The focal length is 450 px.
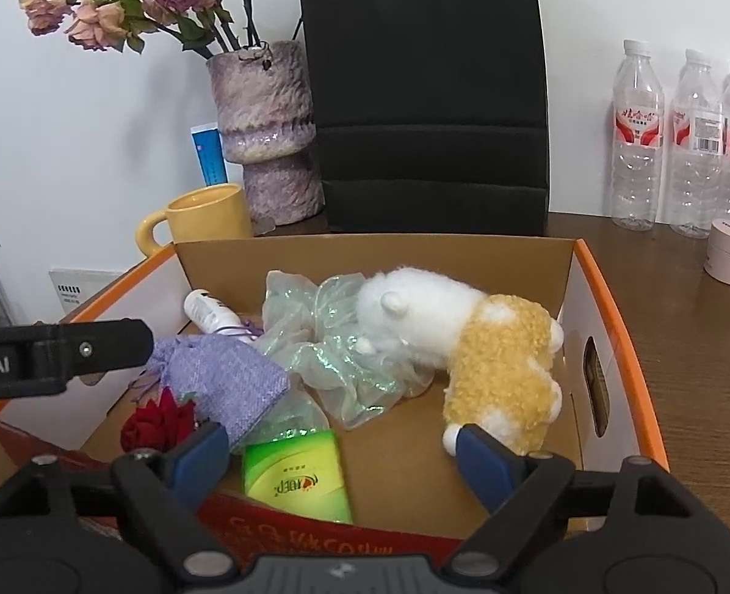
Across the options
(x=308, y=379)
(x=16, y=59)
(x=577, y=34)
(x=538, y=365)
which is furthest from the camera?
(x=16, y=59)

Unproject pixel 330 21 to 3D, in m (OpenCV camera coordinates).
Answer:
(-0.033, -0.296, 0.423)

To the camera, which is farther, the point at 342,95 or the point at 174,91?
the point at 174,91

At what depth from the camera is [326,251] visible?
0.34 metres

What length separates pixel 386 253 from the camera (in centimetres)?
33.1

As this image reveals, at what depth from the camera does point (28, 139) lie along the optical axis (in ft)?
2.86

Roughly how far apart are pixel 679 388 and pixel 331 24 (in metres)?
0.46

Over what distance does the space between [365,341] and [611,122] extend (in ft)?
1.45

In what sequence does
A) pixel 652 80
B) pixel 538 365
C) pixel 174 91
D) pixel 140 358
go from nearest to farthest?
1. pixel 140 358
2. pixel 538 365
3. pixel 652 80
4. pixel 174 91

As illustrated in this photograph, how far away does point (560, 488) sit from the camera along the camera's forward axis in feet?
0.25

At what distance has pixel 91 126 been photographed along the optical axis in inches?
30.63

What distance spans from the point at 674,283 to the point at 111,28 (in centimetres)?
65.3

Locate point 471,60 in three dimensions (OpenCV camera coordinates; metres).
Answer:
(0.104, -0.229, 0.388)

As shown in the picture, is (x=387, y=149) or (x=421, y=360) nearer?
(x=421, y=360)

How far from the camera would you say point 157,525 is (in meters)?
0.06

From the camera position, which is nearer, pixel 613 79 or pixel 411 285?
pixel 411 285

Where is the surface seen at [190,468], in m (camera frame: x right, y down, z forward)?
(-0.042, 0.041, 0.099)

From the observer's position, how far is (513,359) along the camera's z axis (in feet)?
0.69

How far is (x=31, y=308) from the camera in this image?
4.149 ft

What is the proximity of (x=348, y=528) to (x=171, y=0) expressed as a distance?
0.50 metres

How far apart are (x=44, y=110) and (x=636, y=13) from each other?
1.15 metres

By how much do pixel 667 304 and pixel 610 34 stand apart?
1.071 ft

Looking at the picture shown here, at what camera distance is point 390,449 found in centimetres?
24.1
